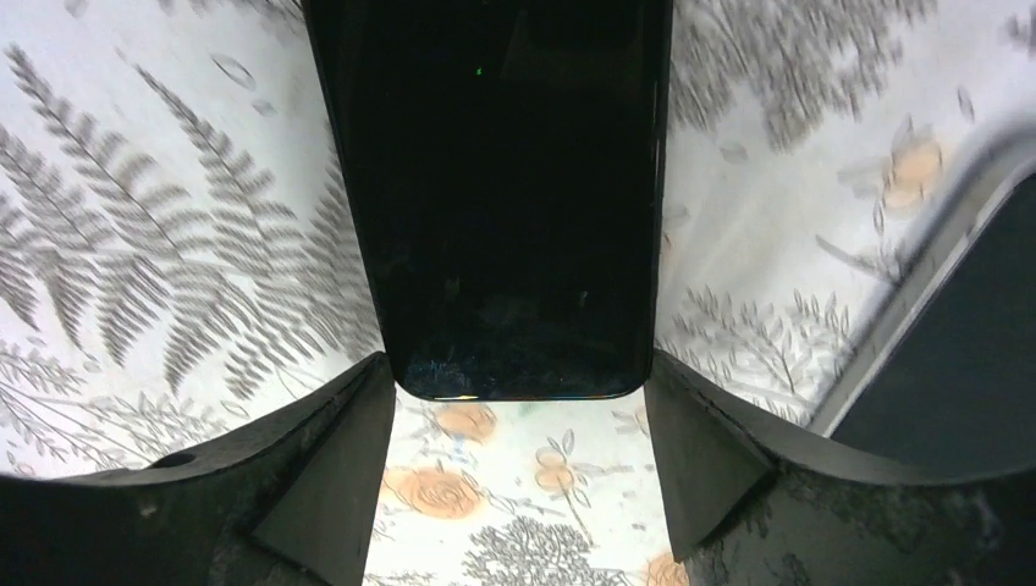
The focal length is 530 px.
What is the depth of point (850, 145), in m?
0.117
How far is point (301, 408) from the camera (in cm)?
10.1
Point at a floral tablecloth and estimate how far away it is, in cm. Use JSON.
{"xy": [147, 244], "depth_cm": 14.3}
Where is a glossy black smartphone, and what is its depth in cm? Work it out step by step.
Position in the image: (501, 195)
Endpoints: (350, 200), (661, 200)
Size in pixels = 661 - 350 = 311 px
Real size ≈ 7.0 cm
Distance from the camera = focal length * real size / size in pixels = 530 * 7.0 / 311 = 11.9 cm
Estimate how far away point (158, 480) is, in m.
0.061
